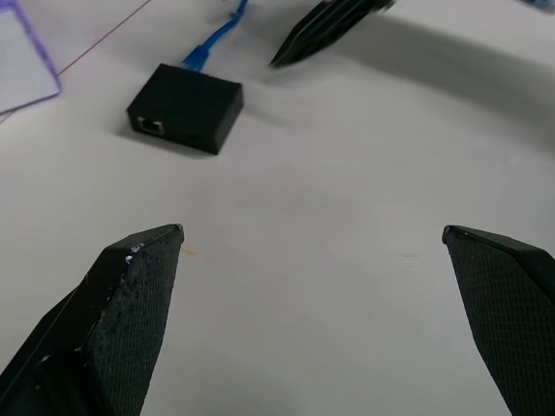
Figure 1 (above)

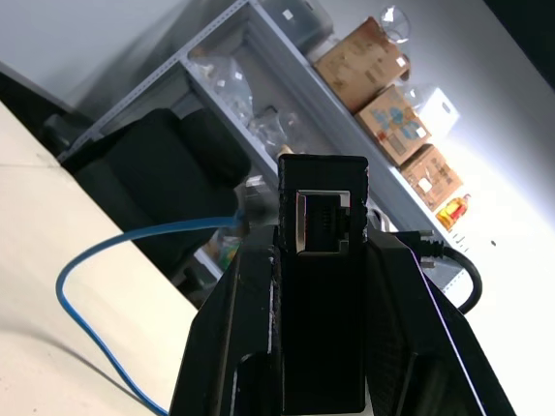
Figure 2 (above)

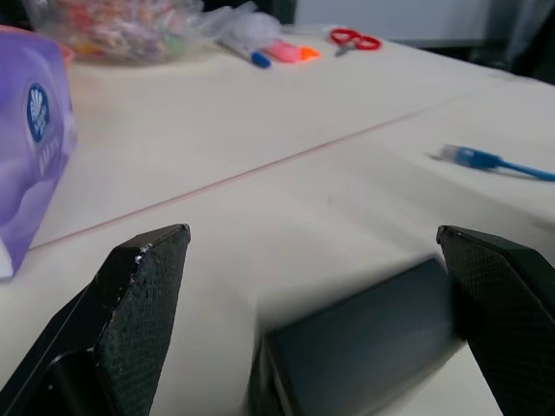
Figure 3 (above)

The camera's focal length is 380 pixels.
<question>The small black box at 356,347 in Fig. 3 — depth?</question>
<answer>Approximately 0.08 meters</answer>
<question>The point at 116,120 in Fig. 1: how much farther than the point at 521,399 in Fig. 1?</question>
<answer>Approximately 0.16 meters</answer>
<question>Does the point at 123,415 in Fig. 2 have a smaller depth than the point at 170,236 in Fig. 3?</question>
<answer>No</answer>
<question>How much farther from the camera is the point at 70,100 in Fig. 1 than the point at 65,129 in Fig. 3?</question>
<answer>0.03 meters</answer>
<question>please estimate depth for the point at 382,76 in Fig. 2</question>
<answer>Approximately 1.27 meters</answer>
